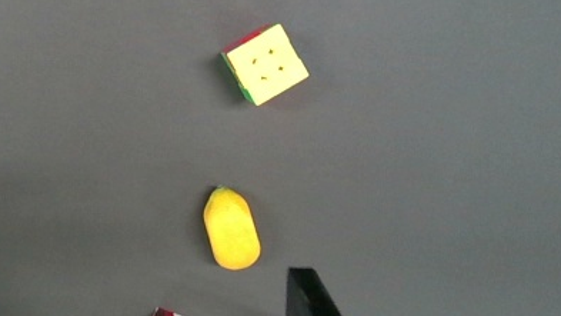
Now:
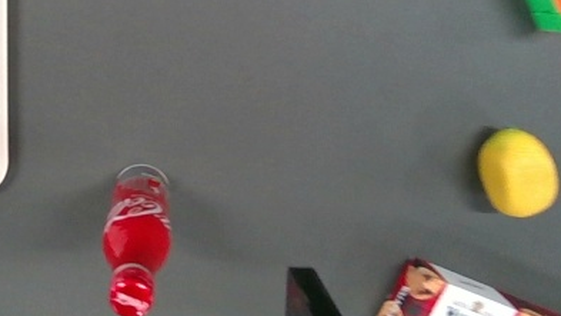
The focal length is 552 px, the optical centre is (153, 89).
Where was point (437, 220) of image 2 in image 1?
[177, 273]
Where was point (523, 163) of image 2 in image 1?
[225, 220]
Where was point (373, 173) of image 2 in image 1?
[111, 231]
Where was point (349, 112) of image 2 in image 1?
[83, 176]
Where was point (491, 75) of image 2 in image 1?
[209, 139]
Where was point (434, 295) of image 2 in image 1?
out of view
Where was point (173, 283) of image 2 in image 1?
out of view
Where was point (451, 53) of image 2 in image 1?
[170, 121]
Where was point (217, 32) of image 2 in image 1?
out of view
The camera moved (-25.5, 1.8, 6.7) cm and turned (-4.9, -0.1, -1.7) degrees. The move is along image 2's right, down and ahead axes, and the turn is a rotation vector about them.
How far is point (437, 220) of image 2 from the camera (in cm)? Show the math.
Match in image 1: (177, 273)
Lens distortion: small
With the camera's turn undone = (177, 273) rotated by (4.9, 0.1, 1.7) degrees = (173, 223)
Disparity in x = 173 − 437 = -264 px
Pixels from centre = 173 − 153 = 20 px
Depth = (focal length × move right − pixels from centre × move ahead) ÷ disparity = (552 × (-25.5) − 20 × 6.7) ÷ (-264) = (-14076 − 134) ÷ (-264) = -14210 ÷ (-264) = 53.8 cm
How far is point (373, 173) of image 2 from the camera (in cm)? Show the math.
Match in image 1: (111, 231)
Lens distortion: small
With the camera's turn undone = (111, 231) rotated by (4.9, 0.1, 1.7) degrees = (109, 180)
Disparity in x = 109 − 373 = -264 px
Pixels from centre = 109 − 153 = -44 px
Depth = (focal length × move right − pixels from centre × move ahead) ÷ disparity = (552 × (-25.5) − (-44) × 6.7) ÷ (-264) = (-14076 − (-294.8)) ÷ (-264) = -13781.2 ÷ (-264) = 52.2 cm
